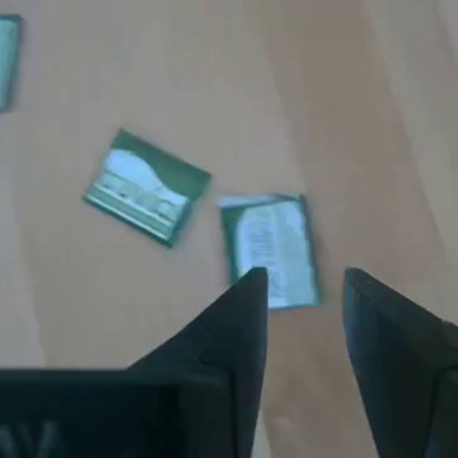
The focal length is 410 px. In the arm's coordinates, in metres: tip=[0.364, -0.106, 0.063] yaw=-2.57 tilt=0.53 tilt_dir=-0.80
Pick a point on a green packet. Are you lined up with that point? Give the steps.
Green packet: pixel (271, 246)
Spot straight below the gripper: (306, 296)
Gap right in the picture ≈ -0.014 m
Gap up in the picture ≈ 0.022 m
Picture right, in the arm's axes = (cos(yaw), sin(yaw)) = (cos(-2.57), sin(-2.57)) = (-0.841, -0.541)
Picture up, in the arm's axes = (-sin(yaw), cos(yaw)) = (0.541, -0.841)
Move = gap right × picture right + gap up × picture up = -0.014 × (-0.841, -0.541) + 0.022 × (0.541, -0.841) = (0.024, -0.011) m
Goal = tip + move = (0.364, -0.106) + (0.024, -0.011) = (0.388, -0.117) m
Length of the move = √(0.024² + (-0.011)²) = 0.026 m
Lined up (within 0.02 m)? 0.026 ≥ 0.02, so no
